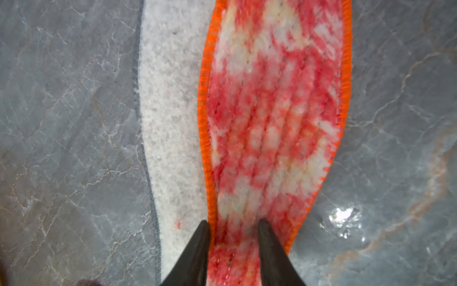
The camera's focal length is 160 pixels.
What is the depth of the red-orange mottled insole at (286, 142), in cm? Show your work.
Physical span: about 7.0 cm
Endpoints: (200, 141), (338, 143)
Apparent span = sqrt((338 - 200)^2 + (143 - 141)^2) = 138 px
Distance = focal length * physical span / apparent span = 160 * 7.0 / 138 = 8.1 cm
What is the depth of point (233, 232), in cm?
9.1
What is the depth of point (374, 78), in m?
0.075
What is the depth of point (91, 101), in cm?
11.9
